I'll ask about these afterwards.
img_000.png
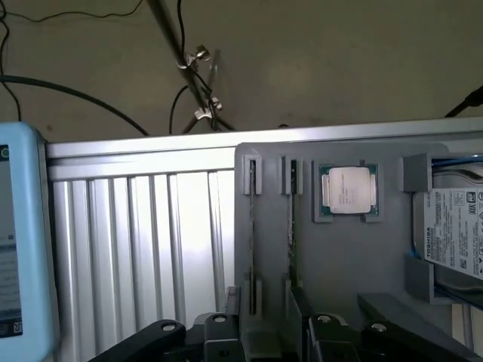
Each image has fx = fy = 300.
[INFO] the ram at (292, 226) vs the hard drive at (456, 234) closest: hard drive
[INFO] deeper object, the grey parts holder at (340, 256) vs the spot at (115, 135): spot at (115, 135)
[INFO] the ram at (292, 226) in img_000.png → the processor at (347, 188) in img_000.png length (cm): 6
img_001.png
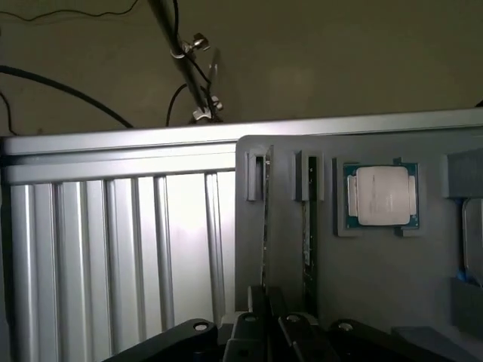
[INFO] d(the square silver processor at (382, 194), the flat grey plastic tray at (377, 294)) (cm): 8
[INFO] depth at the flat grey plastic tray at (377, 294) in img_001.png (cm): 22
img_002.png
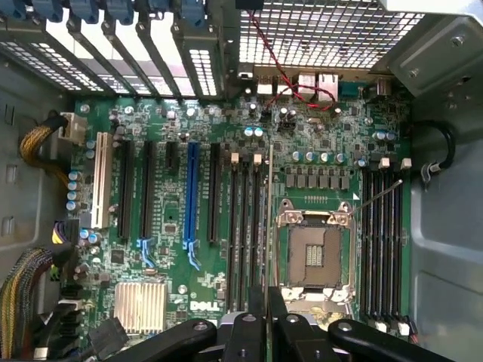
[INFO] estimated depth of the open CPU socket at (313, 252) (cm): 28
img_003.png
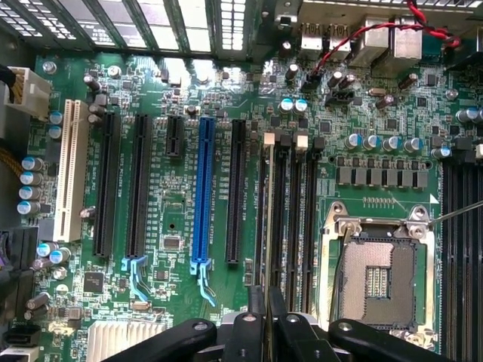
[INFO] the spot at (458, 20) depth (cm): 18
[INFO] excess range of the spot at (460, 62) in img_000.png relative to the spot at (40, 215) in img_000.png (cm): 90
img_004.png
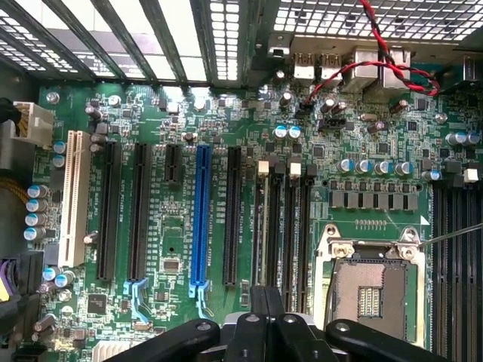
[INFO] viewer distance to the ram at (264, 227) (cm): 20
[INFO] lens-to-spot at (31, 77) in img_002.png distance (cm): 23
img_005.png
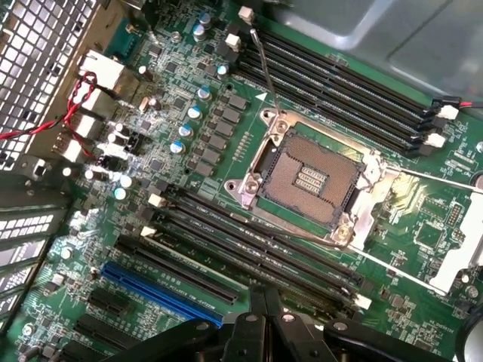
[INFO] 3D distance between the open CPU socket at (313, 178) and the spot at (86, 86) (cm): 16
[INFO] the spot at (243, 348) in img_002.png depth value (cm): 8
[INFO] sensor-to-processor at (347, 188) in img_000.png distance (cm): 27
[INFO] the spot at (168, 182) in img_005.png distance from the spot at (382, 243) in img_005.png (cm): 15
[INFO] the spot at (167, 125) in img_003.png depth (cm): 19
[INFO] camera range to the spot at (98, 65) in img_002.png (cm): 22
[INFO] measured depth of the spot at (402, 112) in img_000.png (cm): 114
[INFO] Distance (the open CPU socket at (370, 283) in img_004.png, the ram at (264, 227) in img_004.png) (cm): 8
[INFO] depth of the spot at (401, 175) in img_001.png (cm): 21
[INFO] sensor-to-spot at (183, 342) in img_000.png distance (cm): 9
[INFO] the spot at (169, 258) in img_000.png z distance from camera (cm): 29
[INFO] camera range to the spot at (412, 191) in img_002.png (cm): 28
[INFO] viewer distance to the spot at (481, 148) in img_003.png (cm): 18
